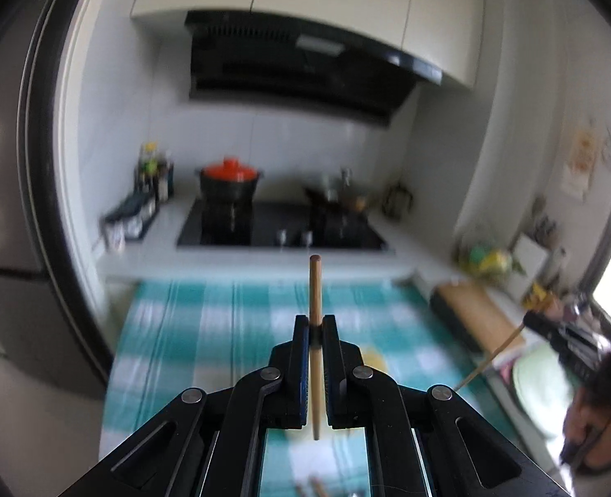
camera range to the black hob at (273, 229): 35 in.
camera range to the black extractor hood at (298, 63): 30 in.
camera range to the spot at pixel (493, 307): 26 in.
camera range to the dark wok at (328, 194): 32 in.
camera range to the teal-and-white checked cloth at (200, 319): 22 in.
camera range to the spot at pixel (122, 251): 24 in.
